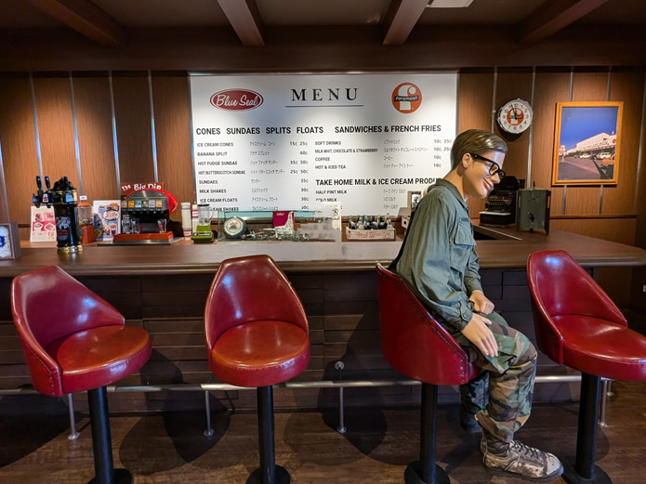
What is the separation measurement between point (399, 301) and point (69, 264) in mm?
1636

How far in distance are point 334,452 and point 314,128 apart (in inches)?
125

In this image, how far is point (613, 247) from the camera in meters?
2.24

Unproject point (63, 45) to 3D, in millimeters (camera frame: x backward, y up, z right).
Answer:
(-3989, 1942, -2567)

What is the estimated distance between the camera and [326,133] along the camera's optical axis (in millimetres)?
4262

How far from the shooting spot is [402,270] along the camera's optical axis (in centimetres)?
154

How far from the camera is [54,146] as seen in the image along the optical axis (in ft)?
13.8

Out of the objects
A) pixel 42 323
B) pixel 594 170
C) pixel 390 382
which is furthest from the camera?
pixel 594 170

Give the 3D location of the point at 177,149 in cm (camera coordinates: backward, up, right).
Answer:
(-426, 99, -155)

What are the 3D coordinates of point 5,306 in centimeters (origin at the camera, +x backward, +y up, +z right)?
(-228, -36, -179)

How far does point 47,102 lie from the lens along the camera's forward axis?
164 inches

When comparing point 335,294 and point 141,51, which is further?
point 141,51

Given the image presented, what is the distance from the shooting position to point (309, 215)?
11.8 ft

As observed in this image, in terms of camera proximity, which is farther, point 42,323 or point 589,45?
point 589,45

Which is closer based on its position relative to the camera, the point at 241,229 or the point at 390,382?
the point at 390,382

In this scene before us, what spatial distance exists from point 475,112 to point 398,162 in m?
0.95

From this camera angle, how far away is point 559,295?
189 cm

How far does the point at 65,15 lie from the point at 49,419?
9.80 ft

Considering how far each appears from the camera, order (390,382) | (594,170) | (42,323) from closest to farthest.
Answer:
(42,323), (390,382), (594,170)

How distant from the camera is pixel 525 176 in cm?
428

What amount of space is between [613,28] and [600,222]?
196 centimetres

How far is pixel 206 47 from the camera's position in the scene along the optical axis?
402 centimetres

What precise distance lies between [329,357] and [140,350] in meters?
1.10
